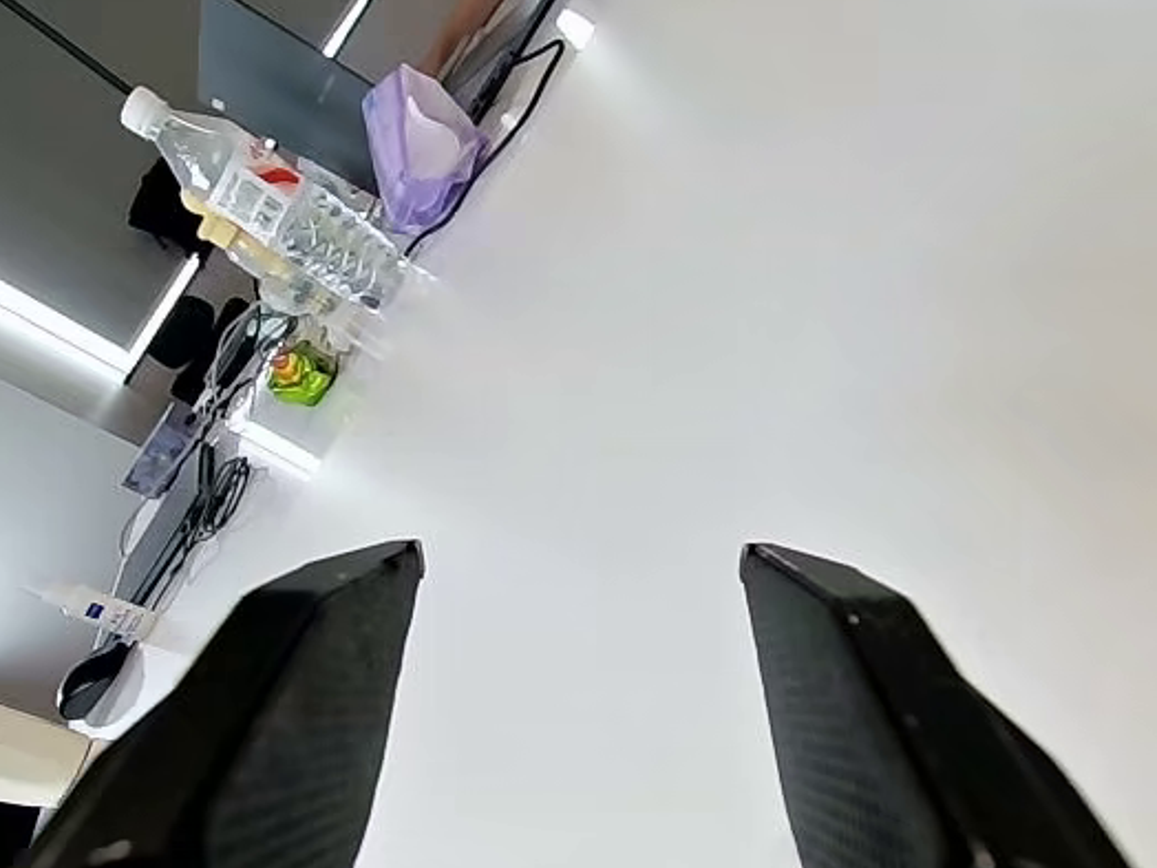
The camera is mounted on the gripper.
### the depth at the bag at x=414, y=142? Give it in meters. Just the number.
0.56

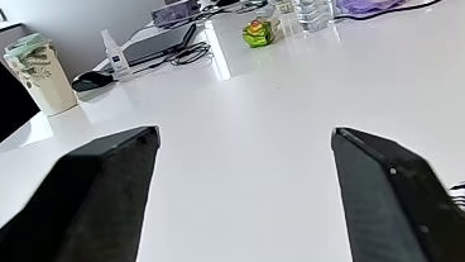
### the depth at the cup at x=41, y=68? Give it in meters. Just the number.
0.73

